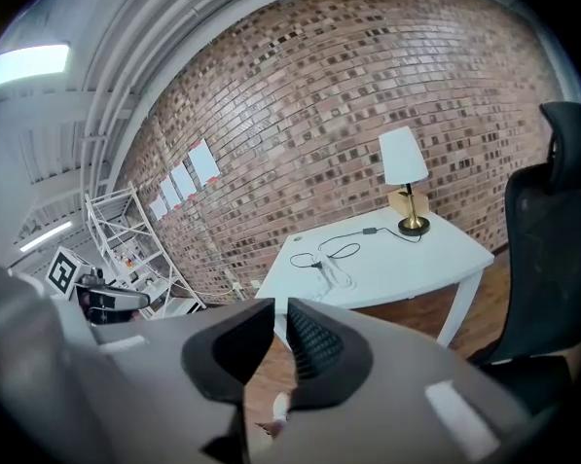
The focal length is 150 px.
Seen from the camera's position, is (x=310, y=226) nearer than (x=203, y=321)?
No

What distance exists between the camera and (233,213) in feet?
3.431

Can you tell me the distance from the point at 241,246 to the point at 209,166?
2.189 ft

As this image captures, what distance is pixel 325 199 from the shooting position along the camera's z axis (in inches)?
33.65

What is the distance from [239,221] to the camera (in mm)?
1060

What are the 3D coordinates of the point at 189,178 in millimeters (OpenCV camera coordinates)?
(-822, -434, 1004)

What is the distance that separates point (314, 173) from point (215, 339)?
33.83 inches

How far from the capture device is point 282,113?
689mm

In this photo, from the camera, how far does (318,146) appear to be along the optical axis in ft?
2.405

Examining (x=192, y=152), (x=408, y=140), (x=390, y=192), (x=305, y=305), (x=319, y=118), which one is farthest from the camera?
(x=192, y=152)

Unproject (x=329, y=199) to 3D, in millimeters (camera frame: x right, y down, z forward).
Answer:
(232, -190, 849)

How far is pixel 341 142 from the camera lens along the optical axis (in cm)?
69.8

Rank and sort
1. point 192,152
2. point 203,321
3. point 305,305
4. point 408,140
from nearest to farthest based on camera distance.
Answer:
1. point 203,321
2. point 305,305
3. point 408,140
4. point 192,152

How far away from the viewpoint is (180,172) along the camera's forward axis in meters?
1.001

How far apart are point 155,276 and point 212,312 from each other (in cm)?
301.0

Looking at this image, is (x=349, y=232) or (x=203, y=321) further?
(x=349, y=232)

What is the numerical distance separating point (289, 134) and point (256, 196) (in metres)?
0.435

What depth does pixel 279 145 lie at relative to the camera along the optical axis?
77.4 centimetres

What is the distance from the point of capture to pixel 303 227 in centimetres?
96.4

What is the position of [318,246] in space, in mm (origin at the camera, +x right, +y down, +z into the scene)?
(138, 72, 713)

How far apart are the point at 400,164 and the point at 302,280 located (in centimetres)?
52.6

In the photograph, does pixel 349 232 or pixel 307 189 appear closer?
pixel 349 232

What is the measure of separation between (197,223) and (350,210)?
4.109 feet
